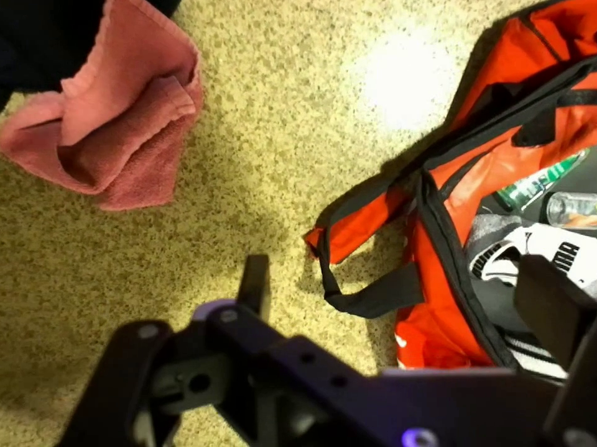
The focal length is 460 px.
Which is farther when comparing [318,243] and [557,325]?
[318,243]

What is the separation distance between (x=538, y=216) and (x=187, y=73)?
36.4cm

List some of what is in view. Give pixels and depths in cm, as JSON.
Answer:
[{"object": "bag", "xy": [441, 335], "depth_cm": 38.3}, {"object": "dark cloth", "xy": [14, 50], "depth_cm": 35.6}, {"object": "desk", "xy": [264, 142], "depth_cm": 44.0}, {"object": "towel", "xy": [126, 118], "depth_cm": 38.5}]

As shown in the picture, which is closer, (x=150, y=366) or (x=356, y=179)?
(x=150, y=366)

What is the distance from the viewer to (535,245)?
44.5 centimetres

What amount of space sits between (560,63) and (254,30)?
0.873ft

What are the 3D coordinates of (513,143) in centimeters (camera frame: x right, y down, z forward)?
(19.2, -7.2, 40.2)

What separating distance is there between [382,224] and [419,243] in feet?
0.216

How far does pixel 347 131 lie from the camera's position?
44.0cm

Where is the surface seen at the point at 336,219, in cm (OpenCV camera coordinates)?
(3.7, -0.4, 43.7)

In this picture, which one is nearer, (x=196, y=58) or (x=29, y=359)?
(x=196, y=58)

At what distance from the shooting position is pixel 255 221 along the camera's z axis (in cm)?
45.7

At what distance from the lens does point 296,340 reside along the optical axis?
0.097 metres

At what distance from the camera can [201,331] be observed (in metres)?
0.115

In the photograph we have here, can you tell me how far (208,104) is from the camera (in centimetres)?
43.1

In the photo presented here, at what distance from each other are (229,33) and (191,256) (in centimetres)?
21.7

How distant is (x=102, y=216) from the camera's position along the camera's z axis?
0.452m

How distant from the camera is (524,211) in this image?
0.449 meters
